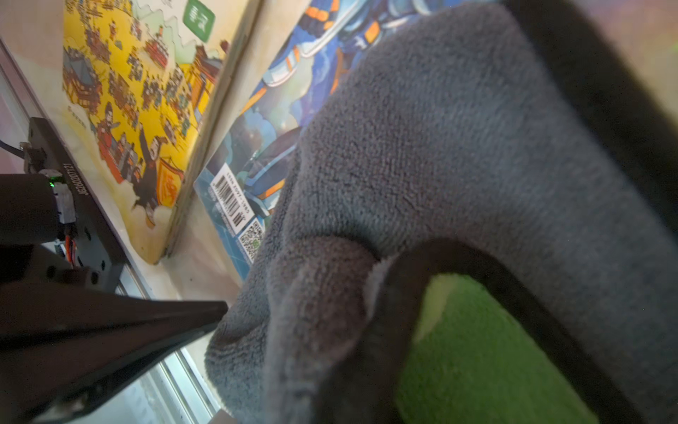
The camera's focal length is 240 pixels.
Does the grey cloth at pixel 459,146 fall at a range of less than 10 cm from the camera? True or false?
True.

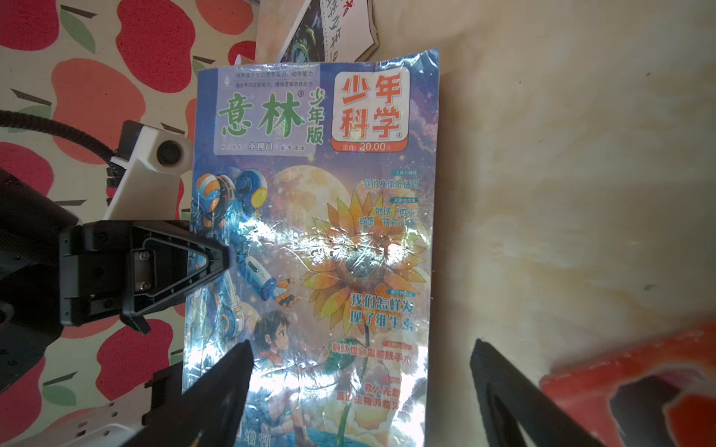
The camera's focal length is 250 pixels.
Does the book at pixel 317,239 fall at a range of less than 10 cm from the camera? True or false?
False.

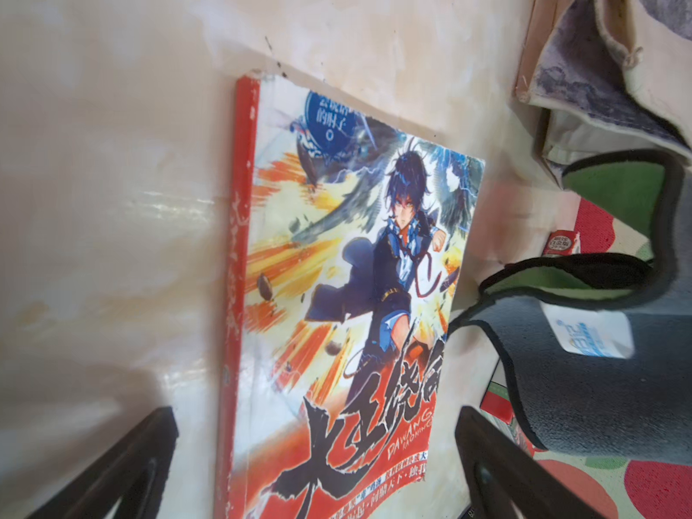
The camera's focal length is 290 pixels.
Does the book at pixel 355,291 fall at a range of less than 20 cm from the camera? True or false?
True.

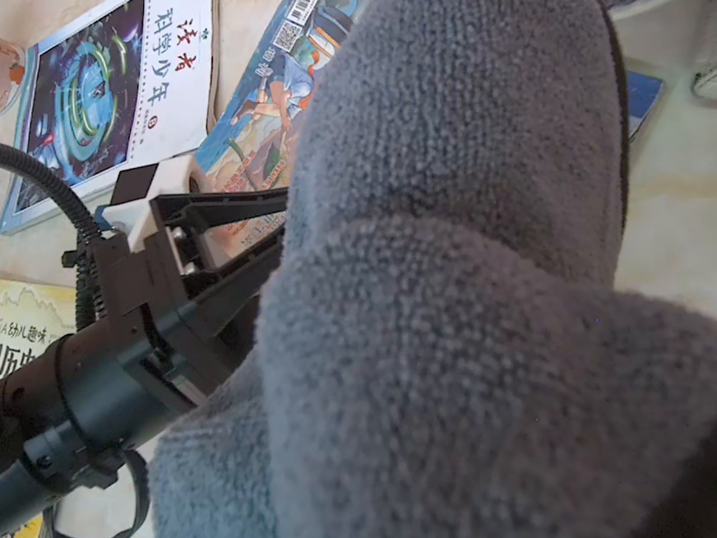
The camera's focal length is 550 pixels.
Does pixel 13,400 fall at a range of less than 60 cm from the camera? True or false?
True.

